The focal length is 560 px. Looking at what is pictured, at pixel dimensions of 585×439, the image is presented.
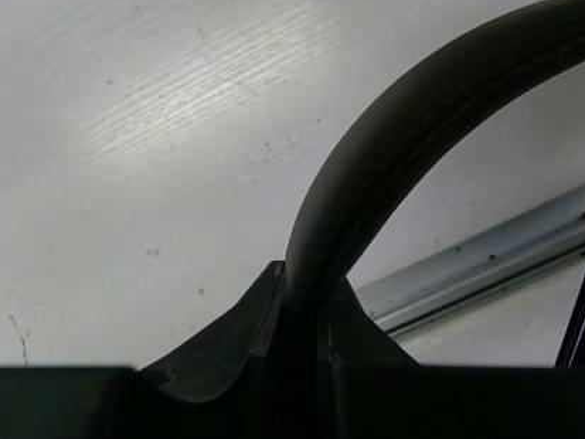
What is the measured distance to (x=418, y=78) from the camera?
98 millimetres

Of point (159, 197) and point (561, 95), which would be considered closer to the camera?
point (561, 95)

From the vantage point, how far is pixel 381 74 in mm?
318

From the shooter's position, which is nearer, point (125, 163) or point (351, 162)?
point (351, 162)

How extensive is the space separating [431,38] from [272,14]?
9.1 centimetres

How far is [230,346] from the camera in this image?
88mm

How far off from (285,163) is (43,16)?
0.166m

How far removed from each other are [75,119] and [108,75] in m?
0.035

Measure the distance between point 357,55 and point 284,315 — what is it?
0.242 m

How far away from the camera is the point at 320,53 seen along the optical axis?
319mm

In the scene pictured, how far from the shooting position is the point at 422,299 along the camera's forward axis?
1.174 ft

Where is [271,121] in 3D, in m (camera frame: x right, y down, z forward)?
(-0.012, -0.059, 0.334)

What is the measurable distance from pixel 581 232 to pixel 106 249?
0.992 ft

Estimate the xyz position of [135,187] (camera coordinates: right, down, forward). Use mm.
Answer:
(-99, -20, 358)

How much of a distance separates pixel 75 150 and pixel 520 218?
0.279 m

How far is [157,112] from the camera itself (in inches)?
13.45

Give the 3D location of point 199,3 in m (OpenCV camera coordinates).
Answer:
(-0.053, -0.123, 0.320)

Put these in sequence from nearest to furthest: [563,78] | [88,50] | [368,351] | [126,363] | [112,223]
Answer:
[368,351], [563,78], [88,50], [112,223], [126,363]

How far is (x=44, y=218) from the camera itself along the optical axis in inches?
14.64

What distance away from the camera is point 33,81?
0.345 meters

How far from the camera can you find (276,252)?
35.9 cm

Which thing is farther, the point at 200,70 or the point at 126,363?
the point at 126,363

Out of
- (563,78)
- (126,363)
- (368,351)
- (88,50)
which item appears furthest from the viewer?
(126,363)
